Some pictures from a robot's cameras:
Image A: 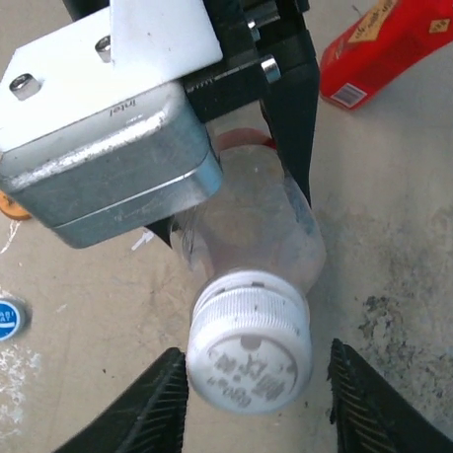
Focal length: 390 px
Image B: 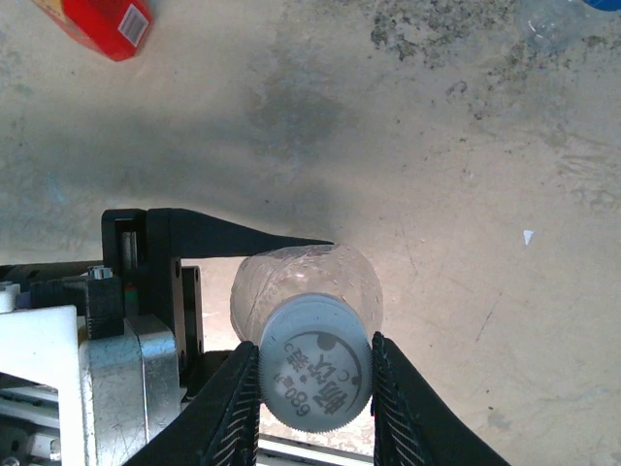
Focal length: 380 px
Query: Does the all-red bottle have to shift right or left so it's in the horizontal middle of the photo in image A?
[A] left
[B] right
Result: [A] left
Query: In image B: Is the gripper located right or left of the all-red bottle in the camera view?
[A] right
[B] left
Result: [A] right
